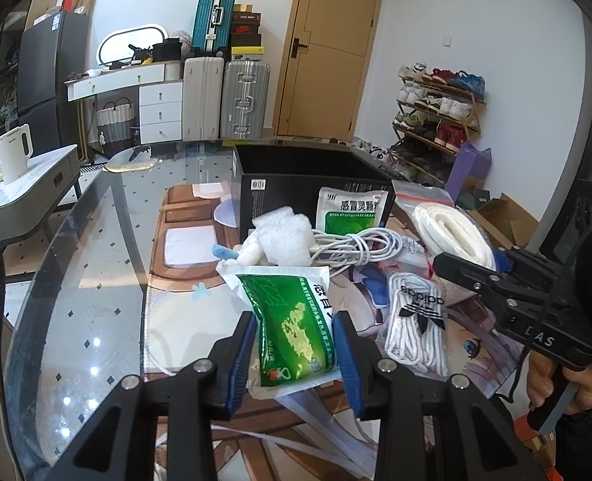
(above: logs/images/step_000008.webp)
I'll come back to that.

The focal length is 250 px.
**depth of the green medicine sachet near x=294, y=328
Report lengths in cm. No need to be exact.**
12

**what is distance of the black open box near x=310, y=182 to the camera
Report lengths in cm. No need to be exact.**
23

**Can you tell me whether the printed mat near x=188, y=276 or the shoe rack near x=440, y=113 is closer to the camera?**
printed mat

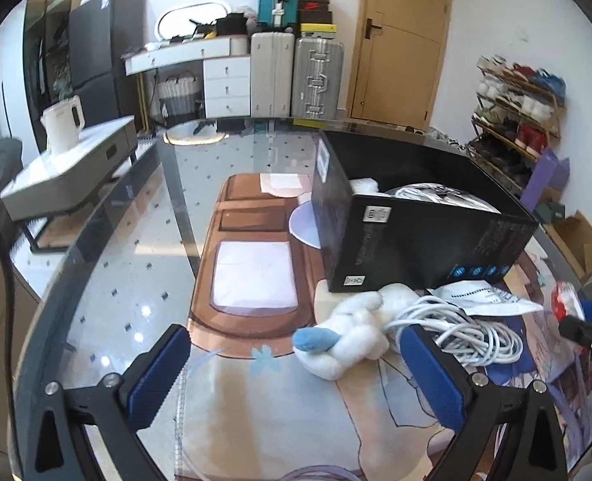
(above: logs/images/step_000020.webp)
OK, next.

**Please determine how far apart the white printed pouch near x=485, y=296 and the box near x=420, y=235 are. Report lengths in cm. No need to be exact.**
7

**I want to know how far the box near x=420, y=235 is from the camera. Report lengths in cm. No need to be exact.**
14

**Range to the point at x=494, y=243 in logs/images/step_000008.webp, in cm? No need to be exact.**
96

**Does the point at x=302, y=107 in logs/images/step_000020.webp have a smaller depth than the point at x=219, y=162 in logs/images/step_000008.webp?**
no

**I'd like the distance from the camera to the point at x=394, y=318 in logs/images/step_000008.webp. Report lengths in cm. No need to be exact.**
18

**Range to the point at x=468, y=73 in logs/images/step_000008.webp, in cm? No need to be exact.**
118

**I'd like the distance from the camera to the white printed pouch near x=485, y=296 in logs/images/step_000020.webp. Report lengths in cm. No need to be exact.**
14

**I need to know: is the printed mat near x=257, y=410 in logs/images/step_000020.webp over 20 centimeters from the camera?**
no

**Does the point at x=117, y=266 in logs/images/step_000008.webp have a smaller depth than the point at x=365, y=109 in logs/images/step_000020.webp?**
yes

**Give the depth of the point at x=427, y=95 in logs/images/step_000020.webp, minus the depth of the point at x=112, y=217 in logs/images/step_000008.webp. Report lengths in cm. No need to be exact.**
175

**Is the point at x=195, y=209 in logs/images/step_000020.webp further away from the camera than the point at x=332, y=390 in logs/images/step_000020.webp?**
yes

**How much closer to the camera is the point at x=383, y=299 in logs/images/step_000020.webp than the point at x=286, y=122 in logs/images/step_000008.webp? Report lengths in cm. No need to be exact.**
223

